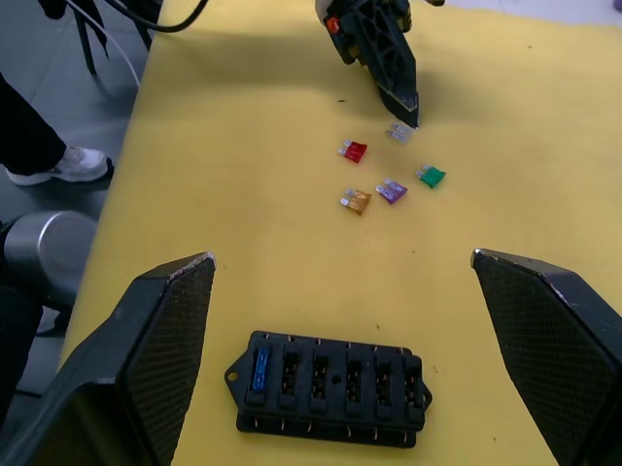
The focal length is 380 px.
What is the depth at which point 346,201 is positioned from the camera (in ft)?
0.885

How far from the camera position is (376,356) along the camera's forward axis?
19.4 cm

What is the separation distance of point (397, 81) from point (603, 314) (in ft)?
0.881

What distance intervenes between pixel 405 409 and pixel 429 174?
173 mm

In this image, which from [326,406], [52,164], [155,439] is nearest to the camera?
[155,439]

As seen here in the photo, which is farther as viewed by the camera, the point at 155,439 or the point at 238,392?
the point at 238,392

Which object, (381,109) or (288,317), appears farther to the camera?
(381,109)

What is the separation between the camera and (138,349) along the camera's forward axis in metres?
0.060

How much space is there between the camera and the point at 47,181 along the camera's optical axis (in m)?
1.097

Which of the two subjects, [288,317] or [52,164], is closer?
[288,317]

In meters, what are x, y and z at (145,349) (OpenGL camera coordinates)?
(-0.027, -0.020, -0.061)

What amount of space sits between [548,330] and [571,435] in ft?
0.059

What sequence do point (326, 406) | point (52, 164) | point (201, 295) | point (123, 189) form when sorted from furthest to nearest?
point (52, 164) → point (123, 189) → point (326, 406) → point (201, 295)

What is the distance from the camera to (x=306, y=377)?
7.38 inches

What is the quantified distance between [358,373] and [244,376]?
0.190ft

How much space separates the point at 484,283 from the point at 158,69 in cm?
32.3

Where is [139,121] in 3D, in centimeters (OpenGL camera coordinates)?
(-13.4, 8.4, -29.0)

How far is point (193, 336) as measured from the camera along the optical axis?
87 mm

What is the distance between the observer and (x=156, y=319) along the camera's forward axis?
0.066 m

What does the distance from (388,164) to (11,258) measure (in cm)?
38.6

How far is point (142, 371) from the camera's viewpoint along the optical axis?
60 millimetres

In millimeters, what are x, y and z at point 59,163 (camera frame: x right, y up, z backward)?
(-723, 192, -1067)

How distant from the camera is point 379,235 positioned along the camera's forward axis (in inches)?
10.42
